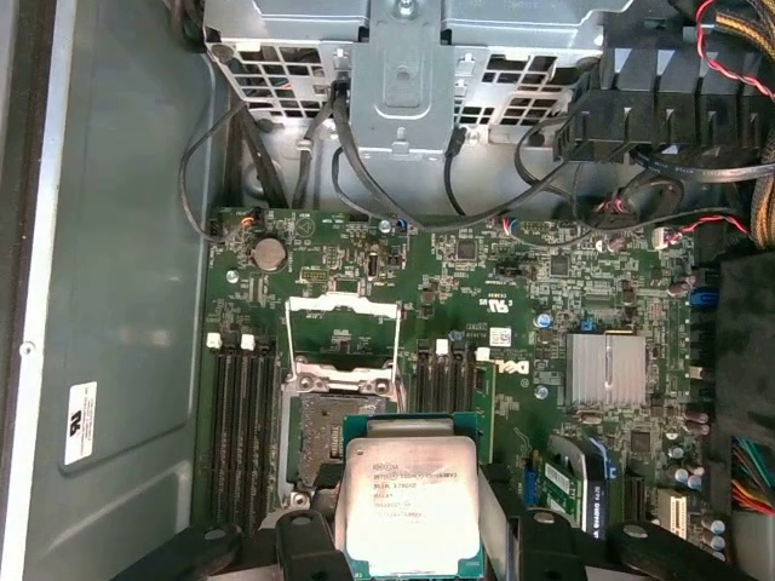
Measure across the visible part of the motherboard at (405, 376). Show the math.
Real size ≈ 30.1 cm
Endpoints: (201, 370), (690, 386)
Size in the image = √((690 − 201)² + (386 − 370)²) = 489 px
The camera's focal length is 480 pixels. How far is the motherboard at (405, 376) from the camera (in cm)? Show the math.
Distance = focal length × real size / size in the image = 480 × 30.1 / 489 = 29.5 cm
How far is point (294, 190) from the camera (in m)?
0.318
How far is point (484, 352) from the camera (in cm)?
27.5
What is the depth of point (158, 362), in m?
0.250
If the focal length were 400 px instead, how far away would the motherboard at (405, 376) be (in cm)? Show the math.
Distance = focal length × real size / size in the image = 400 × 30.1 / 489 = 24.6 cm
